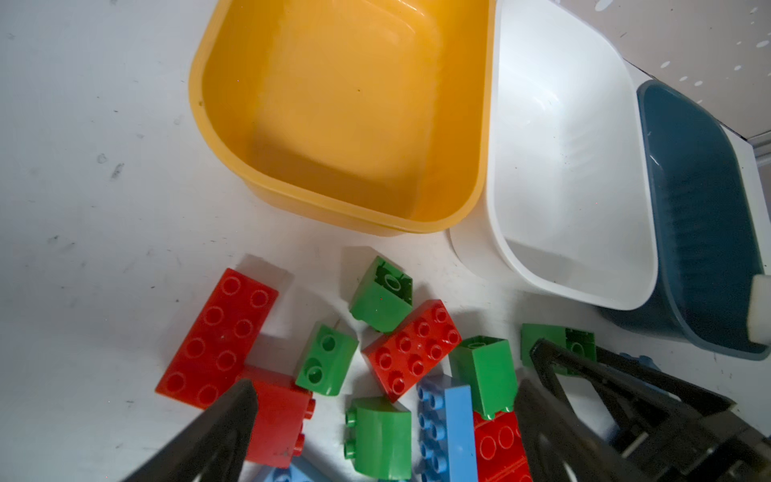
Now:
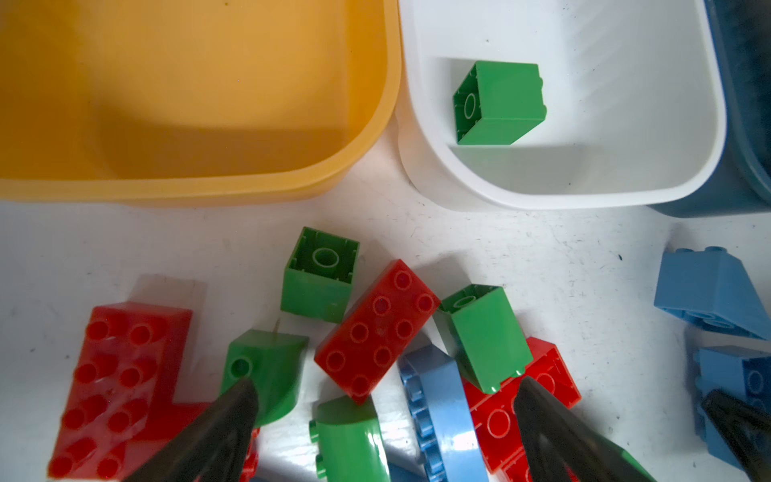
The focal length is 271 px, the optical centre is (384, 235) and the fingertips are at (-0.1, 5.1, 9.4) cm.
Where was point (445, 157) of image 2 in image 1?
[498, 239]
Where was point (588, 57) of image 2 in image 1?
[577, 199]
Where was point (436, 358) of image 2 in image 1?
[447, 384]
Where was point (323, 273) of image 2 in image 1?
[394, 292]
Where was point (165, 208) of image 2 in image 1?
[280, 210]
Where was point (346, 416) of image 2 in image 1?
[385, 407]
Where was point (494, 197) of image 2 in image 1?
[520, 271]
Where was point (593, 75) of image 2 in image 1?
[579, 213]
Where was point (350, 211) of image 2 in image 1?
[405, 254]
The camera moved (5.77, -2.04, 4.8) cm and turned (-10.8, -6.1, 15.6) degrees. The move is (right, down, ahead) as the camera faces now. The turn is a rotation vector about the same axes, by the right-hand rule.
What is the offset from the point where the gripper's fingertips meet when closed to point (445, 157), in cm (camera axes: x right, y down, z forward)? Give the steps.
In image 1: (498, 239)
Lens distortion: small
With the camera's turn undone = (498, 239) rotated by (10.8, 6.1, -15.6) degrees = (526, 149)
Shift in x = 526 - 445 = 81 px
Pixels from centre = 526 - 384 = 142 px
Depth = (focal length * move right - pixels from centre * move ahead) / shift = (271 * 5.77 - 142 * 4.8) / 81 = (1563.67 - 681.6) / 81 = 882.07 / 81 = 10.9 cm
Right of the camera: about 2.4 cm
Down from the camera: about -2.9 cm
From the fingertips = (right, down, depth) - fingertips = (2.4, -2.9, 10.9) - (-0.1, 5.1, 9.4) = (2.5, -8.0, 1.5) cm
Between the fingers? no
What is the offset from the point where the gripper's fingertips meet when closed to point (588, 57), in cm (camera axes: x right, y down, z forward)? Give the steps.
In image 1: (577, 199)
Lens distortion: small
With the camera's turn undone = (577, 199) rotated by (10.8, 6.1, -15.6) degrees = (612, 75)
Shift in x = 612 - 588 = 24 px
Pixels from centre = 612 - 384 = 228 px
Depth = (focal length * move right - pixels from centre * move ahead) / shift = (271 * 5.77 - 228 * 4.8) / 24 = (1563.67 - 1094.4) / 24 = 469.27 / 24 = 19.6 cm
Right of the camera: about 14.8 cm
Down from the camera: about -12.1 cm
From the fingertips = (right, down, depth) - fingertips = (14.8, -12.1, 19.6) - (-0.1, 5.1, 9.4) = (14.9, -17.2, 10.2) cm
Between the fingers? no
